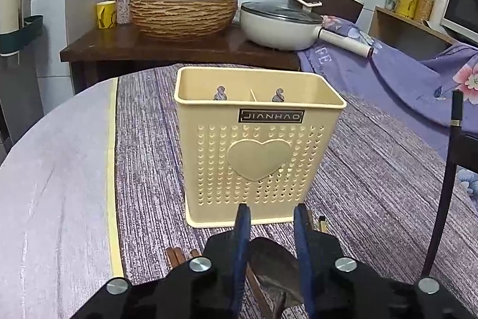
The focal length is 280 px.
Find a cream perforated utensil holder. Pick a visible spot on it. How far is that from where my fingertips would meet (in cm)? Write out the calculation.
Where the fingertips would meet: at (270, 213), depth: about 13.1 cm
Cream perforated utensil holder: at (254, 131), depth: about 22.3 cm
Forward = object depth - fingertip depth = 22.3 - 13.1 = 9.2 cm
Right of the fingertips: about -1.3 cm
Down from the fingertips: about -4.2 cm
Straight-line distance = sqrt(forward^2 + right^2 + down^2) = sqrt(9.2^2 + (-1.3)^2 + (-4.2)^2) = 10.2 cm
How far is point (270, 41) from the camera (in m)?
0.830
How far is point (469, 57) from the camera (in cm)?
67.8
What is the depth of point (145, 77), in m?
0.531
